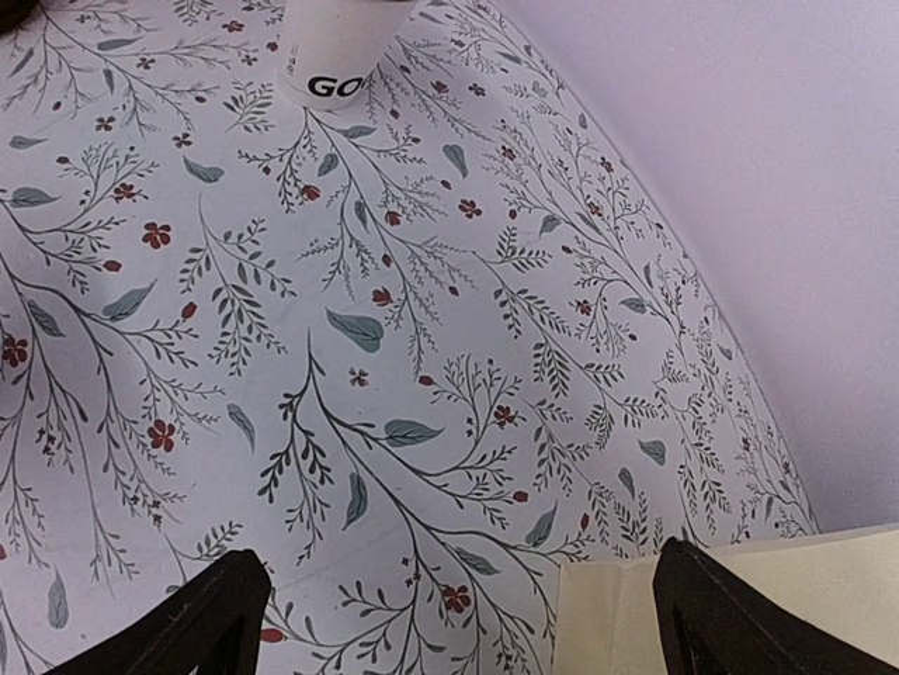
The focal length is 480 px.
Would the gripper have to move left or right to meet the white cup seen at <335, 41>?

left

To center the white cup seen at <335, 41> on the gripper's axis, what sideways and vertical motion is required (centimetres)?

left by 6.8 centimetres, then up by 14.0 centimetres

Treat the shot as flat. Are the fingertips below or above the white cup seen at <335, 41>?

below

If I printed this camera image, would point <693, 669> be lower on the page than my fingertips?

yes

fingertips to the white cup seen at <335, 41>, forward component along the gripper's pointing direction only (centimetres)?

22.5 centimetres

